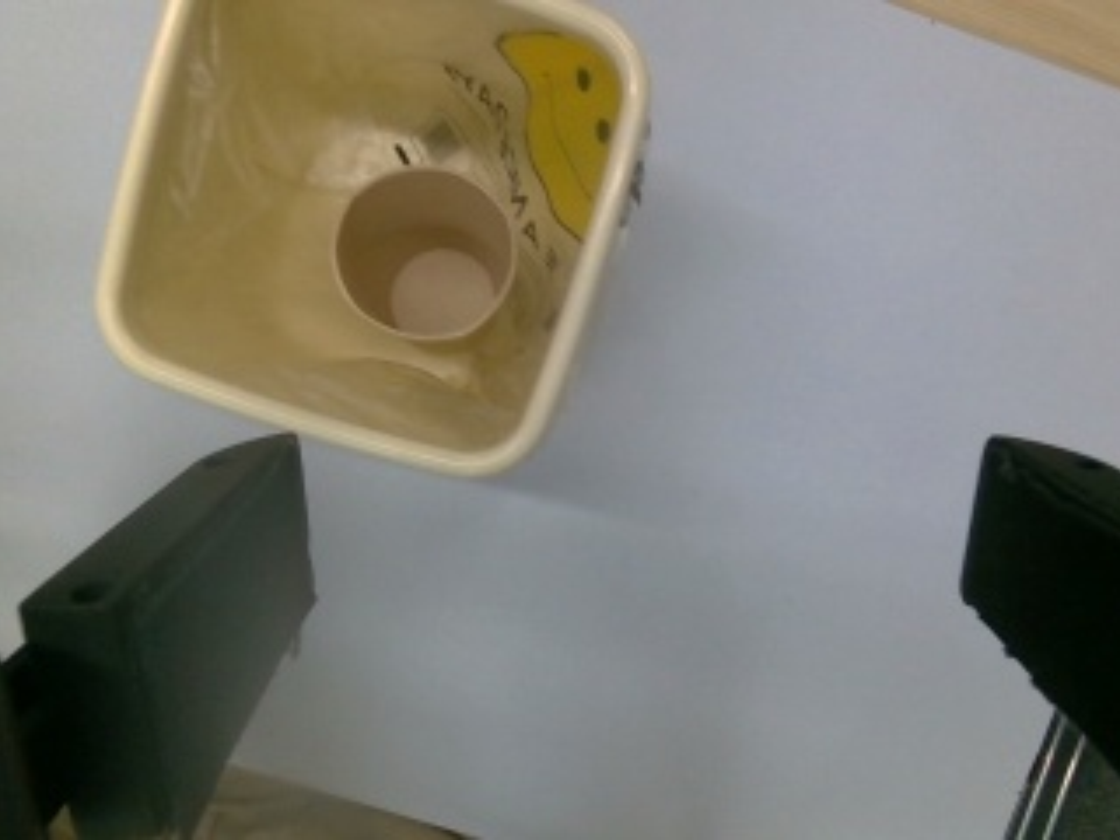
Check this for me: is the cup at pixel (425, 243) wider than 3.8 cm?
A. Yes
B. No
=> A. Yes
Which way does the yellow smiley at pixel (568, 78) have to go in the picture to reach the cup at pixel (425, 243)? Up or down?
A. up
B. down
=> B. down
